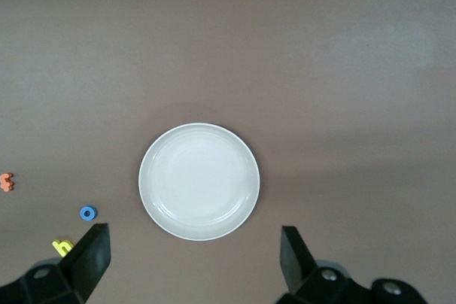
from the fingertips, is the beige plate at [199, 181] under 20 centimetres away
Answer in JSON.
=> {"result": false}
